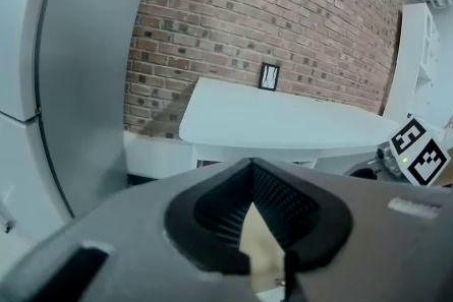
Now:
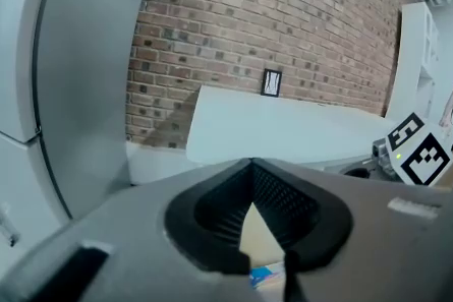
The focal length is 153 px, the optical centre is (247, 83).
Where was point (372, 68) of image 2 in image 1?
[370, 67]
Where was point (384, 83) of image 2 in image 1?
[382, 82]
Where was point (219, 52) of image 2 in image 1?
[218, 44]
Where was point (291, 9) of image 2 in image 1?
[291, 5]
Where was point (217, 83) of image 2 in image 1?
[215, 75]
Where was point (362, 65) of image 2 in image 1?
[361, 63]
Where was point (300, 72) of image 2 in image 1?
[298, 67]
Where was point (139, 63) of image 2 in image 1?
[139, 53]
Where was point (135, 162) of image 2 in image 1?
[132, 151]
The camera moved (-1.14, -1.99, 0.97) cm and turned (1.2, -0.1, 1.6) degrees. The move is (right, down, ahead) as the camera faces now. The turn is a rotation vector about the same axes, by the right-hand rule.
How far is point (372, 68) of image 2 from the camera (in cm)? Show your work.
Same point in image 1: (370, 67)
Lens distortion: too large to triangulate
Estimated depth: about 113.5 cm
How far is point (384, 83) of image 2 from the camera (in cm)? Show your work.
Same point in image 1: (382, 82)
Lens distortion: too large to triangulate
Estimated depth: about 122.9 cm
